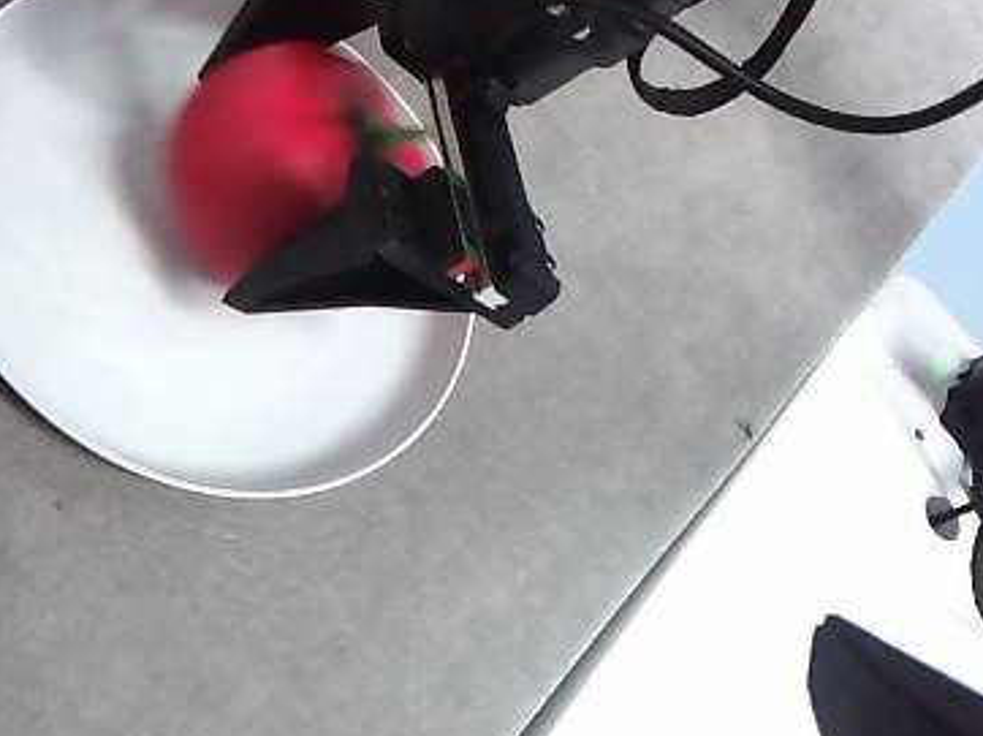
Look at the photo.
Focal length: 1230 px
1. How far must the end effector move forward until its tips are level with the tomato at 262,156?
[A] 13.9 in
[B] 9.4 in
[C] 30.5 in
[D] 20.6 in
[B] 9.4 in
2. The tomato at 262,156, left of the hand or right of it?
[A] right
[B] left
[B] left
